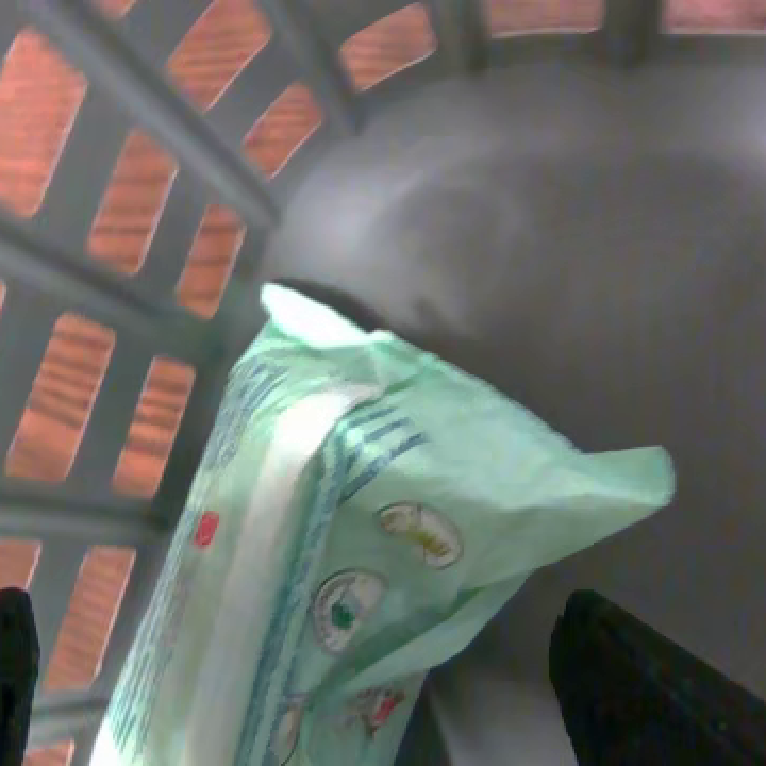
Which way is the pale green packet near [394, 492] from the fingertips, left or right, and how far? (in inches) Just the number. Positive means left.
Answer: -0.6
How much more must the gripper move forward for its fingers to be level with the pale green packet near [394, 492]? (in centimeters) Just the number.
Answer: 0.6
